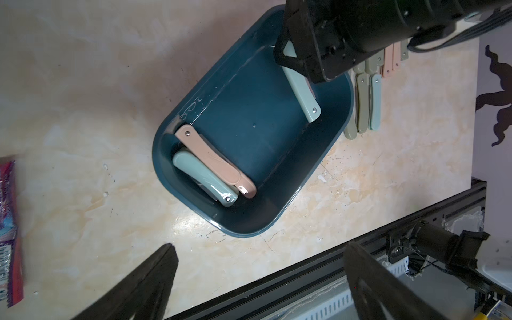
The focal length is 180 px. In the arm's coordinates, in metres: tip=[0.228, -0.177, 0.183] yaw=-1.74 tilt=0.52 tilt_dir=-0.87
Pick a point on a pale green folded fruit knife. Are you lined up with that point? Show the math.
Pale green folded fruit knife: at (303, 94)
Where the gripper would land: (218, 188)
Gap right in the image ~ 0.103 m
Gap up in the image ~ 0.111 m
Image right, in the arm's axes = (cos(yaw), sin(yaw)) = (cos(-1.74), sin(-1.74)) = (-0.168, -0.986)
Image up, in the arm's axes = (-sin(yaw), cos(yaw)) = (0.986, -0.168)
Move = gap right * image right + gap up * image up = 0.103 * (-0.168, -0.986) + 0.111 * (0.986, -0.168) = (0.092, -0.120) m
Target = tip + move = (0.228, -0.177) + (0.092, -0.120) = (0.320, -0.297) m
Length of the move = sqrt(0.092**2 + (-0.120)**2) = 0.151 m
Lined up (within 0.02 m)? 0.151 >= 0.02, so no
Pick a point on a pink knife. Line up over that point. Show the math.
Pink knife: at (216, 163)
Where the gripper would land: (218, 188)
Gap right in the image ~ -0.002 m
Gap up in the image ~ 0.030 m
Image right, in the arm's axes = (cos(yaw), sin(yaw)) = (cos(-1.74), sin(-1.74)) = (-0.168, -0.986)
Image up, in the arm's axes = (-sin(yaw), cos(yaw)) = (0.986, -0.168)
Move = gap right * image right + gap up * image up = -0.002 * (-0.168, -0.986) + 0.030 * (0.986, -0.168) = (0.030, -0.003) m
Target = tip + move = (0.228, -0.177) + (0.030, -0.003) = (0.258, -0.180) m
Length of the move = sqrt(0.030**2 + (-0.003)**2) = 0.030 m
Already lined up (within 0.02 m)? 0.030 >= 0.02, so no
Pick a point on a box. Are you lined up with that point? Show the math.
Box: at (263, 155)
Where the gripper would land: (218, 188)
Gap right in the image ~ 0.070 m
Gap up in the image ~ 0.036 m
Image right, in the arm's axes = (cos(yaw), sin(yaw)) = (cos(-1.74), sin(-1.74)) = (-0.168, -0.986)
Image up, in the arm's axes = (-sin(yaw), cos(yaw)) = (0.986, -0.168)
Move = gap right * image right + gap up * image up = 0.070 * (-0.168, -0.986) + 0.036 * (0.986, -0.168) = (0.024, -0.075) m
Target = tip + move = (0.228, -0.177) + (0.024, -0.075) = (0.252, -0.252) m
Length of the move = sqrt(0.024**2 + (-0.075)**2) = 0.079 m
Lined up (within 0.02 m)? 0.079 >= 0.02, so no
